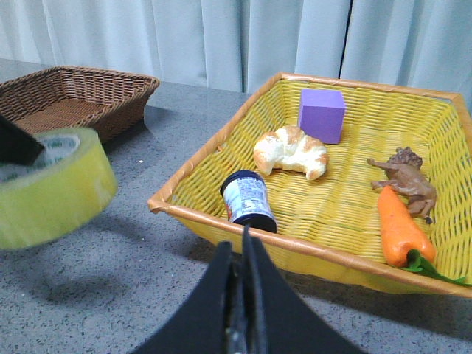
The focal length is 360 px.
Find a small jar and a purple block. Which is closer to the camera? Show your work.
Small jar: pixel (243, 191), depth ≈ 36.0 cm
Purple block: pixel (321, 106), depth ≈ 50.8 cm
Comparison: 36.0 < 50.8
Closer: small jar
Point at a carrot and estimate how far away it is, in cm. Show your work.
Pixel: (402, 236)
Opposite edges: (382, 242), (413, 221)
Apparent span = √((413 − 382)² + (242 − 221)²) = 37 px
Physical span ≈ 3.4 cm
Depth = focal length × physical span / apparent span = 360 × 3.4 / 37 = 33.1 cm
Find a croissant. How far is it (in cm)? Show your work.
Pixel: (287, 149)
Opposite edges: (254, 147), (328, 156)
Apparent span = √((328 − 254)² + (156 − 147)²) = 75 px
Physical span ≈ 9.5 cm
Depth = focal length × physical span / apparent span = 360 × 9.5 / 75 = 45.6 cm
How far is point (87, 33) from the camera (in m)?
0.867
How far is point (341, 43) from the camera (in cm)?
67.2
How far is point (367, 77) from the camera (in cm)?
69.5
